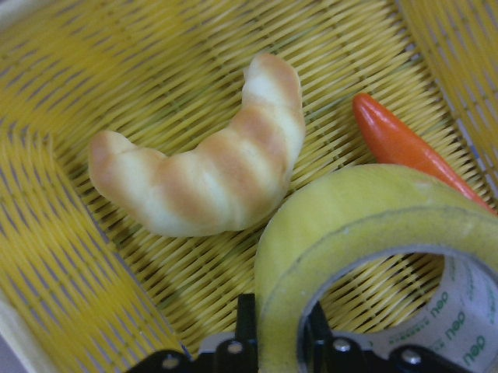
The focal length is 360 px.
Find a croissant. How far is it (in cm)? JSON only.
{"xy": [215, 188], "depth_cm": 17.1}
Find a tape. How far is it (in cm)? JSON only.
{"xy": [362, 214], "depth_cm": 11.8}
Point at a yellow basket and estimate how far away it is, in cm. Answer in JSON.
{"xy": [106, 293], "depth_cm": 18.4}
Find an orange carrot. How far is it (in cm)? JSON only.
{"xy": [393, 143], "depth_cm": 20.9}
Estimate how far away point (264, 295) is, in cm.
13.0
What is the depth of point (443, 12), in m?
0.203
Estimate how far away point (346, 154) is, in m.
0.224
